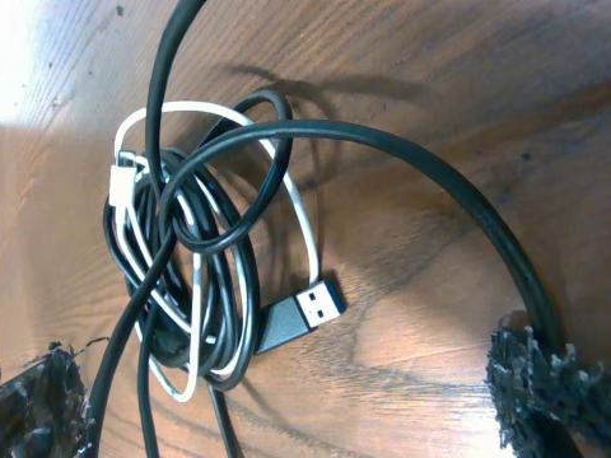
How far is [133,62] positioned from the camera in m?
0.24

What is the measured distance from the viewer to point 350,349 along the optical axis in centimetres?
13.6

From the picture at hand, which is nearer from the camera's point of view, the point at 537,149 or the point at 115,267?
the point at 537,149

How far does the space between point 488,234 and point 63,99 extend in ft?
1.27

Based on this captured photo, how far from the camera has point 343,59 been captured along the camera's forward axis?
130mm

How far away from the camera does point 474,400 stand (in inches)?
4.26

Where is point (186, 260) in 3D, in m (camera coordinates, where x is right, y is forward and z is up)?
(-0.058, 0.196, -0.015)

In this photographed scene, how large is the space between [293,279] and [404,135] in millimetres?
66

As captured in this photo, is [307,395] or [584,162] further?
[307,395]

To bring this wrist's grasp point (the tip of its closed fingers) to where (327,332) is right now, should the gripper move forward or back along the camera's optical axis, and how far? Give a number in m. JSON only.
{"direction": "forward", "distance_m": 0.048}

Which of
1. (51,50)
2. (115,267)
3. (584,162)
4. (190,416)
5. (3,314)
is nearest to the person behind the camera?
(584,162)

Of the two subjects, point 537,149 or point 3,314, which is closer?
point 537,149

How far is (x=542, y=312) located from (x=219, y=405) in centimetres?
14.7

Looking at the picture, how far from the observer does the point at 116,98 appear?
0.862 ft

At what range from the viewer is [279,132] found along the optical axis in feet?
0.38

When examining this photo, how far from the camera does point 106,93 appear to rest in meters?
0.28

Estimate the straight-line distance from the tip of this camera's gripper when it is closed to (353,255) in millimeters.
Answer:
52

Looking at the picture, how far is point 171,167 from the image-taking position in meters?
0.16

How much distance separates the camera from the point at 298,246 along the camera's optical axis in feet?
0.49

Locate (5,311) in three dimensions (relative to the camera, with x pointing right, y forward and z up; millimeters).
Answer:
(-517, 670, -142)

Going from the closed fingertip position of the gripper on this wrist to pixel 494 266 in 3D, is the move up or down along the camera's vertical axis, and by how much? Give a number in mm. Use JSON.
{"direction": "up", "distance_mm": 25}

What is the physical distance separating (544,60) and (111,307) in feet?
0.96

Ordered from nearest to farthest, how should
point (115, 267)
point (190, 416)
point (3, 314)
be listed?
point (190, 416) < point (115, 267) < point (3, 314)

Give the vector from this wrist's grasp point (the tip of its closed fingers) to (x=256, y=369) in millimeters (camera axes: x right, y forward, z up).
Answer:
(-14, 78, -25)

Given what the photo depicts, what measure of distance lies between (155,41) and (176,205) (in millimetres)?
119

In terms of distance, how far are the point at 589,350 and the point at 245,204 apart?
4.78 inches

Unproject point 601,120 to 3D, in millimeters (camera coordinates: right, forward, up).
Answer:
(59, 87, 22)
